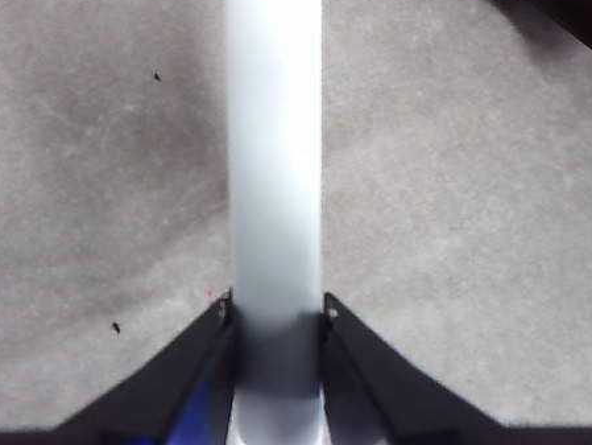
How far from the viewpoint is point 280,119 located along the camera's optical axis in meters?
0.11

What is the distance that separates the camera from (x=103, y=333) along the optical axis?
26.1 cm

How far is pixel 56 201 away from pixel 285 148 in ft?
0.63

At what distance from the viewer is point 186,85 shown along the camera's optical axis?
0.29 meters

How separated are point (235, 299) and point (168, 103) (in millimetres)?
191

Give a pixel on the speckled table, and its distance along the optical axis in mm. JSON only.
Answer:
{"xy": [4, 137], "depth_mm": 271}

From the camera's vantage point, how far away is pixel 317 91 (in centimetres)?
11.1

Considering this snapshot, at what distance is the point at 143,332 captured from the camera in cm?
26.4

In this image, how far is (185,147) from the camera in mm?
284

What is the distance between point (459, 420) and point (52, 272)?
0.726 feet

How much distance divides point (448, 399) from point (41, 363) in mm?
213

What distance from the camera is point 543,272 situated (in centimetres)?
30.5

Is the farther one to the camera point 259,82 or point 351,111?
point 351,111

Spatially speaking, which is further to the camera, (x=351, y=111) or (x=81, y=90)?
(x=351, y=111)

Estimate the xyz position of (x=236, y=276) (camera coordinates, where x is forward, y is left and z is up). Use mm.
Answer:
(117, 12, -11)

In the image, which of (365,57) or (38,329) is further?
(365,57)

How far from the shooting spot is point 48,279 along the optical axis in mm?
261

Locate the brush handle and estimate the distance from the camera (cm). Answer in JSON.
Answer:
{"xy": [272, 111], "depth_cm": 10.8}

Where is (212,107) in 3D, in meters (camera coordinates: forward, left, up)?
(0.291, 0.041, 0.057)
